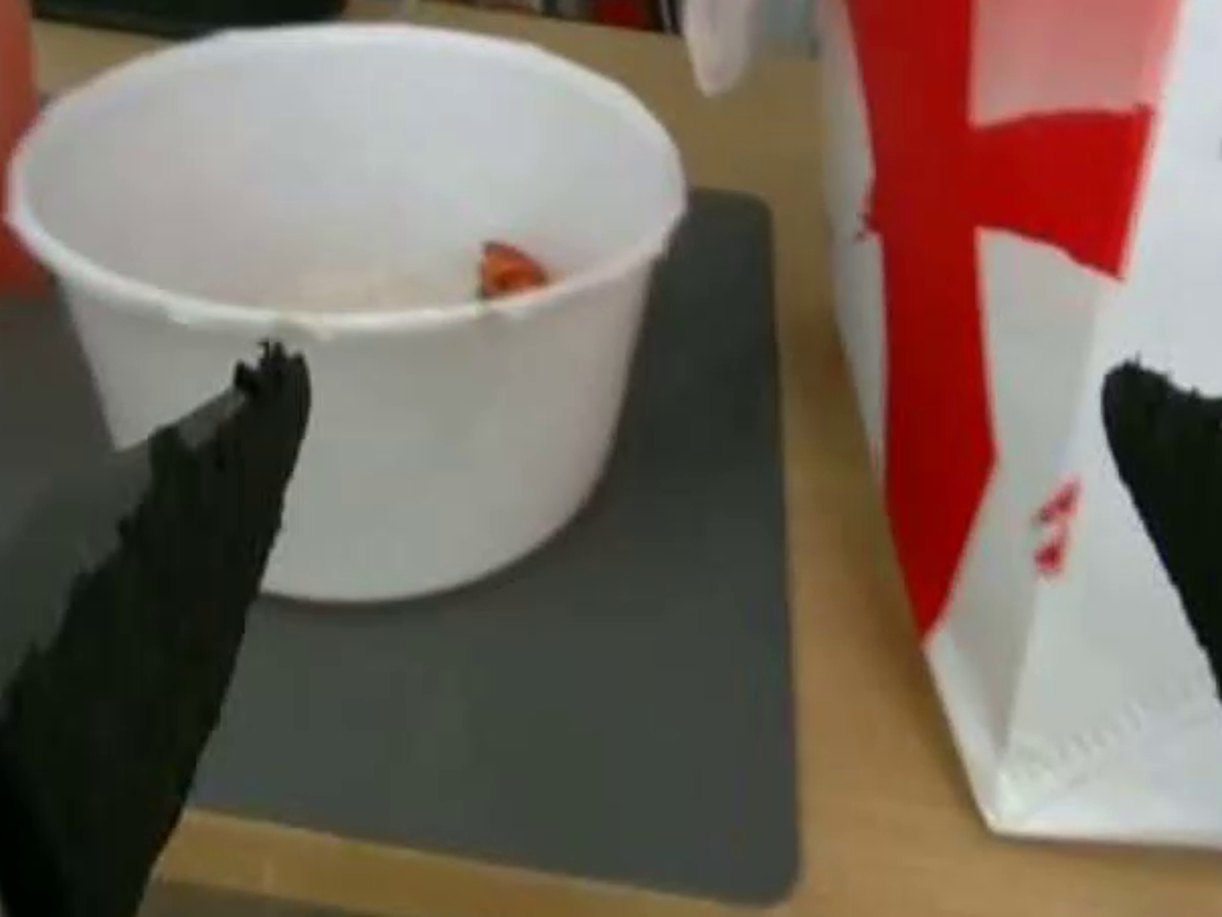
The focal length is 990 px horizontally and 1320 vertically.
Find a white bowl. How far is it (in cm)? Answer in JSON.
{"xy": [239, 185], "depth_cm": 44.1}
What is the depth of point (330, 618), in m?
0.333
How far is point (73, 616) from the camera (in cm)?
8.2
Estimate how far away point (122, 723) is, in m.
0.088
